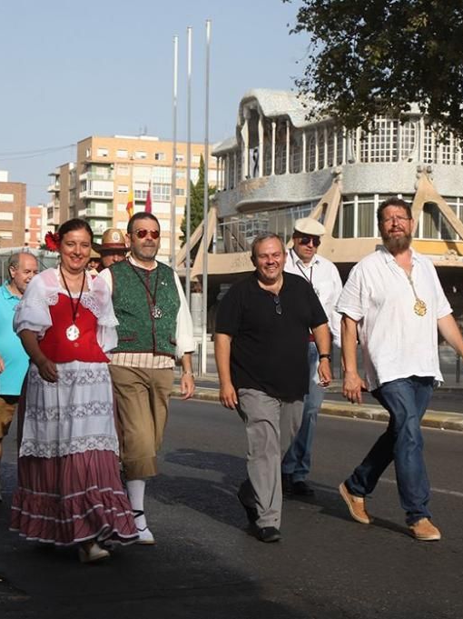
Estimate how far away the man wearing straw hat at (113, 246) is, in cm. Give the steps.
Edge pixels: (109, 228), (109, 267)
Real span ≈ 25.0 cm
Apparent span = 267 - 228 = 39 px
Focal length ≈ 1320 px
Distance from the camera = focal length × real span / apparent span = 1320 × 25.0 / 39 = 846.2 cm
